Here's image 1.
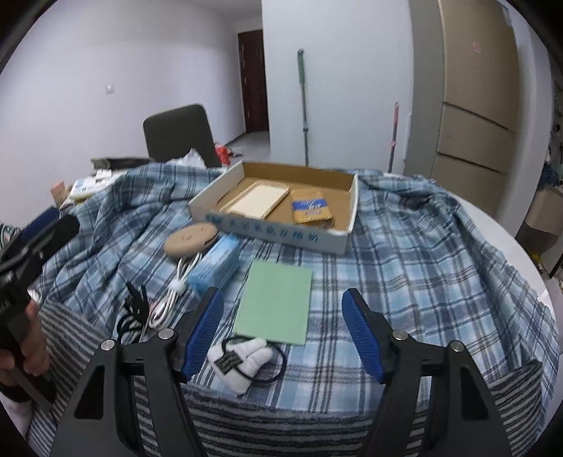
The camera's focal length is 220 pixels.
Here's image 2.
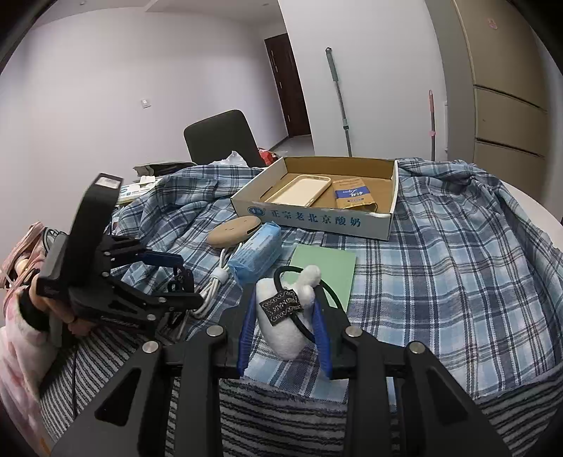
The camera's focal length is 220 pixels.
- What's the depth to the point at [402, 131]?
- 108.5 cm
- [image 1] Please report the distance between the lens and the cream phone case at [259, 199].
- 37.7 cm
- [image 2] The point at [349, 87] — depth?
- 105.4 cm
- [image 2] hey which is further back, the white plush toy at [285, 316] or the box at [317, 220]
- the box
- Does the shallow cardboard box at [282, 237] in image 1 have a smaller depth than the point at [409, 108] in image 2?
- yes
